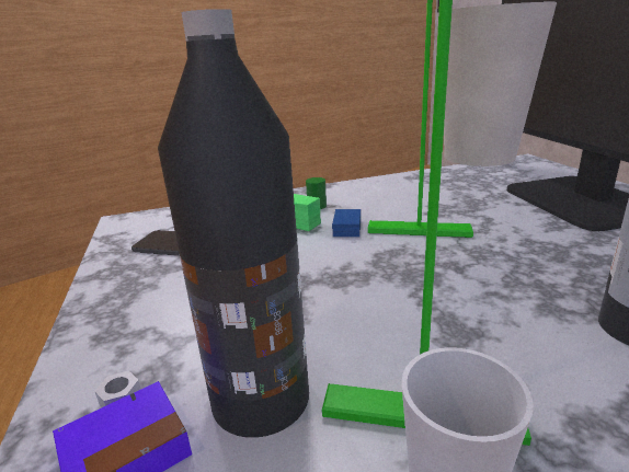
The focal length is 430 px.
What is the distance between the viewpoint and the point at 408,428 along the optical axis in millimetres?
242

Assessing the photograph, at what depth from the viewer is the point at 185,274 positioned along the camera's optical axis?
1.002ft

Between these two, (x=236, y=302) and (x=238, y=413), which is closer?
(x=236, y=302)

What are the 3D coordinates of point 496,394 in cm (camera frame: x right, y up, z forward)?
(10.9, -9.5, 25.8)

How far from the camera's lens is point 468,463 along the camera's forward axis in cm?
21.6

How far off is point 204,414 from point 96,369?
0.455 feet

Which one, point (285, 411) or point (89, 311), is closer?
point (285, 411)

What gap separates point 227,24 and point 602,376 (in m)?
0.423

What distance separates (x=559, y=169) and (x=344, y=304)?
694 millimetres

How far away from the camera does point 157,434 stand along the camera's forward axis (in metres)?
0.324

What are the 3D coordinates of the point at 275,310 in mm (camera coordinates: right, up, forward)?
(-28, -53, 308)

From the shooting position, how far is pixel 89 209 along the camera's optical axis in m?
2.414

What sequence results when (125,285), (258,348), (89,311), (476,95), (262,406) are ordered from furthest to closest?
(125,285) → (89,311) → (262,406) → (258,348) → (476,95)

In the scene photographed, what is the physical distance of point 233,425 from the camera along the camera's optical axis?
13.67 inches

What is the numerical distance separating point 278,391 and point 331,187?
617 mm

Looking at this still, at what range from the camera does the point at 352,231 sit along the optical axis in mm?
677

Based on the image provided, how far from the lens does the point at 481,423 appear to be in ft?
0.893
